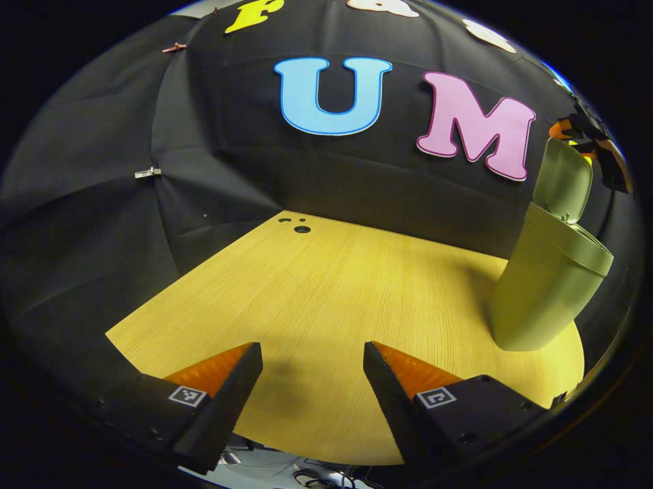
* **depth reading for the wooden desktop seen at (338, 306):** 40 centimetres.
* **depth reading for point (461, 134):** 44 centimetres.
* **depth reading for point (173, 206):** 60 centimetres.
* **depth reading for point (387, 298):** 44 centimetres.
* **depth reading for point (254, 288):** 42 centimetres.
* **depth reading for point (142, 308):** 30 centimetres.
